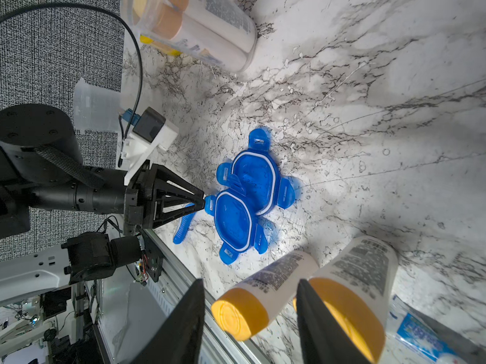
What's the sideways correction so the jaws line up with the blue clip lid at pixel (x=269, y=190)?
(1) right 21 millimeters
(2) left 21 millimeters
Answer: 1
From fingertips to the white bottle at pixel (x=251, y=304), what's the distance?
(1) 60 millimeters
(2) 38 millimeters
(3) 24 millimeters
Answer: 1
Q: lateral offset of the toothpaste tube at pixel (x=407, y=328) from the end effector's fingertips.
(1) right 124 millimeters
(2) left 124 millimeters
Answer: 1
what is distance of the toothpaste tube at pixel (x=407, y=328) to the camera
(1) 53 millimeters
(2) 93 millimeters
(3) 163 millimeters
Answer: 3
In the gripper frame, what's the up/down move from the current aim to the toothpaste tube at pixel (x=407, y=328)?
(1) down 86 millimeters
(2) up 86 millimeters
Answer: 1
In gripper-forward terms, how far away is the blue clip lid at pixel (x=269, y=190) from the tips?
(1) 159 millimeters
(2) 288 millimeters
(3) 87 millimeters
Answer: 1
